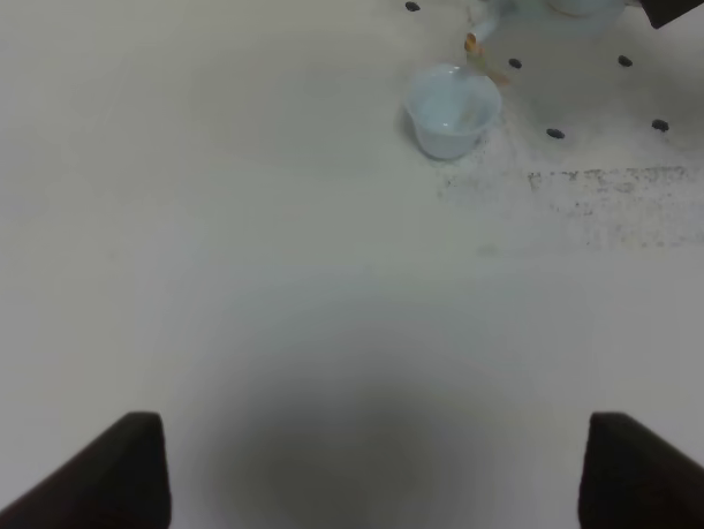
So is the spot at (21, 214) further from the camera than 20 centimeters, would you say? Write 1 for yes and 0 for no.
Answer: 1
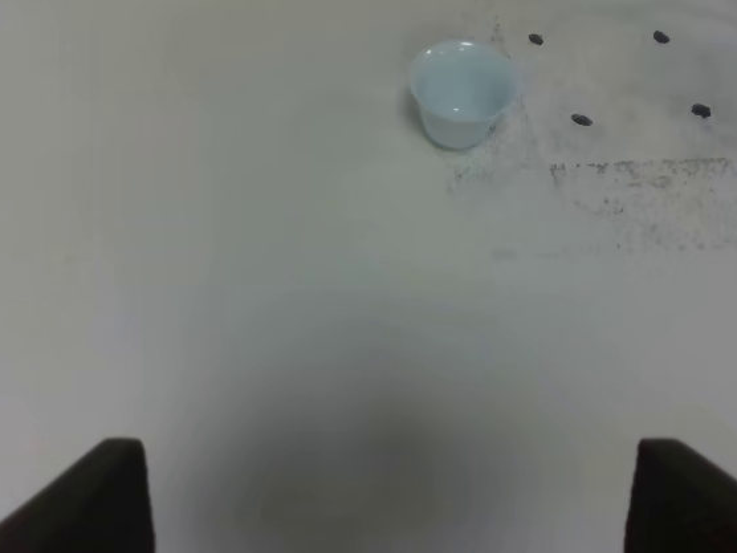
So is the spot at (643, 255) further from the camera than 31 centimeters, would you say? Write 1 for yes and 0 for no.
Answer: 1
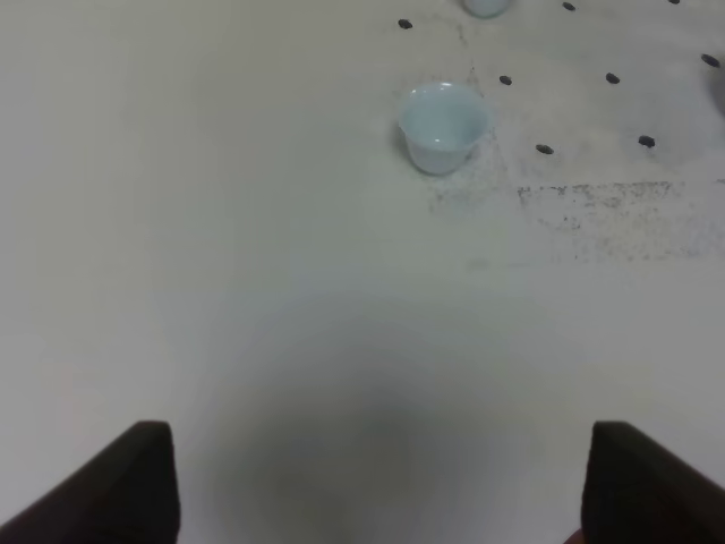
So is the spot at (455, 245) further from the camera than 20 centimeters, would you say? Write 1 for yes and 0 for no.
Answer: 1
